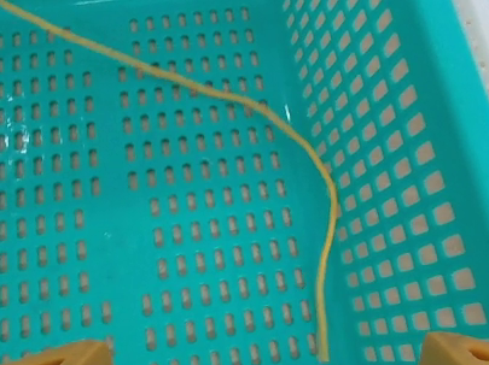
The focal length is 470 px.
Is the teal basket at (68, 199) currently positioned left of the claw? yes
Would the gripper's fingertips be short of the teal basket at (68, 199) after a 10 cm push forward? yes
